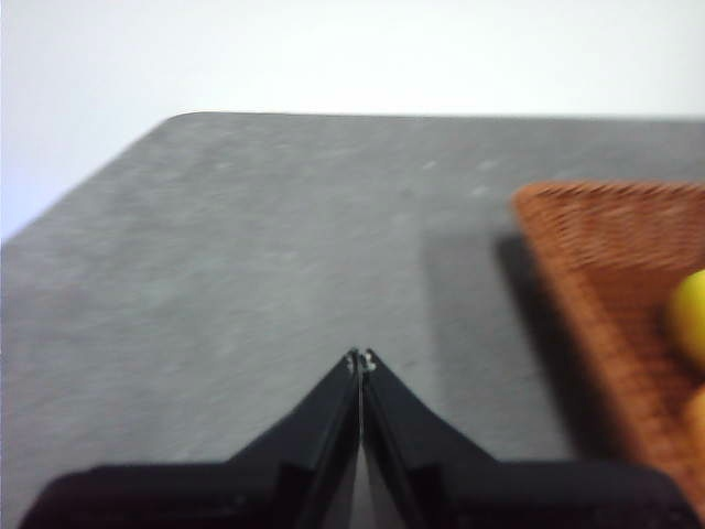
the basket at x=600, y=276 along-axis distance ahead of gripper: 9.0 inches
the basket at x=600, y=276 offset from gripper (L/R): right 6.9 inches
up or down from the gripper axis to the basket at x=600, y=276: down
